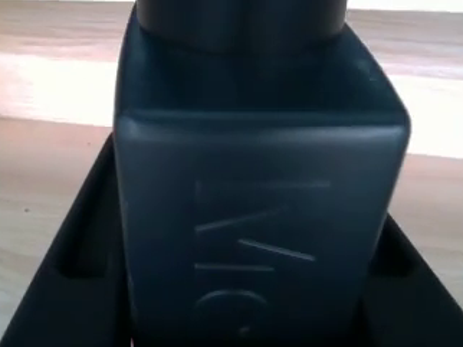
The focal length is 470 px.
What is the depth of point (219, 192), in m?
0.061
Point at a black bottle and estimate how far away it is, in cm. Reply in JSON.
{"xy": [263, 120], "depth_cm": 5.7}
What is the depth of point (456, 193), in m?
0.413
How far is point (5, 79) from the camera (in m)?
0.536
